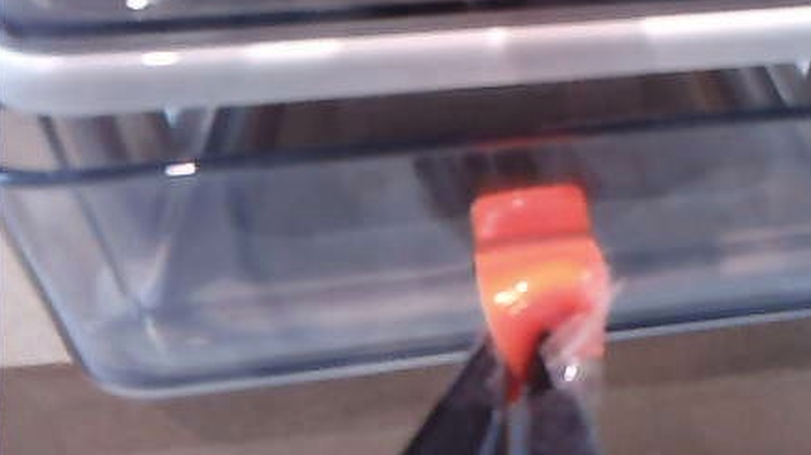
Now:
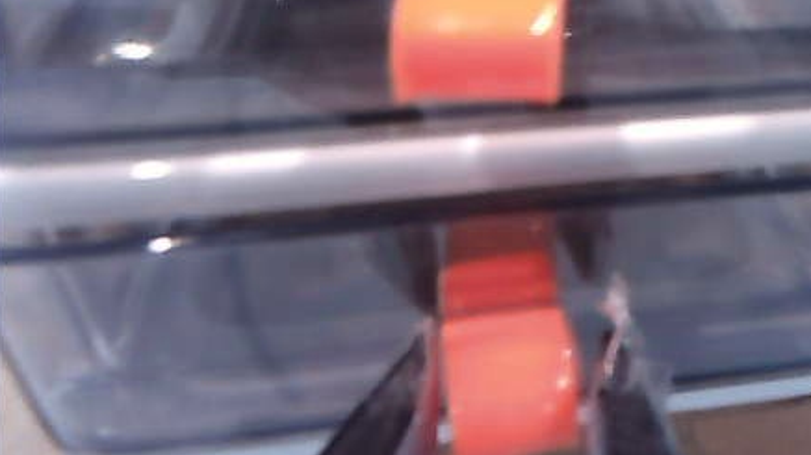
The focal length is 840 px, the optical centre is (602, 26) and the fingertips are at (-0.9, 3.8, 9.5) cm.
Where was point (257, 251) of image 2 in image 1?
[290, 173]
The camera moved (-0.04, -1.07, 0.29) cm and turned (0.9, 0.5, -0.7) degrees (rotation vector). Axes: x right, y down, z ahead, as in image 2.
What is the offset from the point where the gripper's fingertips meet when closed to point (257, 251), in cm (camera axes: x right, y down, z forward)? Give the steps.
Same point in image 1: (290, 173)
Lens distortion: small
Corrected for the turn = (290, 173) rotated by (-0.9, -0.5, 0.7) degrees = (279, 183)
Shift in y = 183 − 251 = -68 px
Pixels from centre = 183 − 26 = 157 px
Depth = (focal length × move down − pixels from centre × move ahead) / shift = (840 × (-1.07) − 157 × 0.29) / (-68) = (-898.8 − 45.53) / (-68) = -944.33 / (-68) = 13.9 cm
Right of the camera = (x − centre x) × depth / focal length = (257 − 602) × 13.9 / 840 = -5.7 cm
Down from the camera = (y − centre y) × depth / focal length = (251 − 26) × 13.9 / 840 = 3.7 cm
From the fingertips = (right, down, depth) − fingertips = (-5.7, 3.7, 13.9) − (-0.9, 3.8, 9.5) = (-4.8, -0.1, 4.4) cm
Would the fingertips close on that exact spot? no
